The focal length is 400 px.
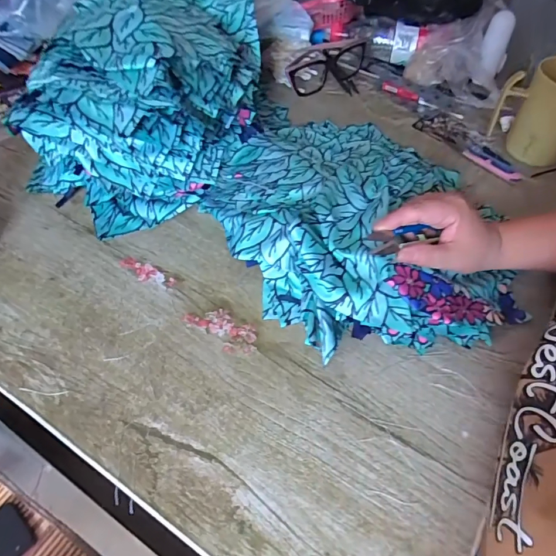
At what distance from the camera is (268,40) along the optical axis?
24.28 inches

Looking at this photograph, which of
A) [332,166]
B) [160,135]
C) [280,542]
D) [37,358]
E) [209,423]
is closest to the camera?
[280,542]

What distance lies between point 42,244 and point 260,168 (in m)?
0.241

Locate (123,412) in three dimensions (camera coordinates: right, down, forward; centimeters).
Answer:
(-12.4, 11.0, 34.4)

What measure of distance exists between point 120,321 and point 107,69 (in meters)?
0.241

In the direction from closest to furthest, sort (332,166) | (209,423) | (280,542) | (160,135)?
(280,542)
(209,423)
(160,135)
(332,166)

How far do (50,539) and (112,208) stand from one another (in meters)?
0.460

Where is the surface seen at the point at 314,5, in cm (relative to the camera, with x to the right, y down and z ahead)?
(6.0, -42.7, 64.0)

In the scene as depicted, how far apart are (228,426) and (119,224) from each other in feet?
0.839

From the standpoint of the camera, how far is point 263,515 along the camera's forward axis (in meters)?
0.295

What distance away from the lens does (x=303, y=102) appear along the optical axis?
0.597 metres

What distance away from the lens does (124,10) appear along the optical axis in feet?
1.453

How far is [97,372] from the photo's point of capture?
364 mm

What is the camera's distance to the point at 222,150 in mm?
470

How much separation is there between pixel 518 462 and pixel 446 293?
0.518ft

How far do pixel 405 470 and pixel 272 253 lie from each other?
0.220m

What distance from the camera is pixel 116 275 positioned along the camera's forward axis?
0.423 m

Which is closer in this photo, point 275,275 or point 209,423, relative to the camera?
point 209,423

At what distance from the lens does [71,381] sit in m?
0.361

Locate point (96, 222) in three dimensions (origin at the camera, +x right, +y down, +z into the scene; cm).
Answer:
(-19.3, -6.0, 46.2)

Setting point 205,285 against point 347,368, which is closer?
point 347,368

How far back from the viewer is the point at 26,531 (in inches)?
23.05

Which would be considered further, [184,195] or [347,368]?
[184,195]
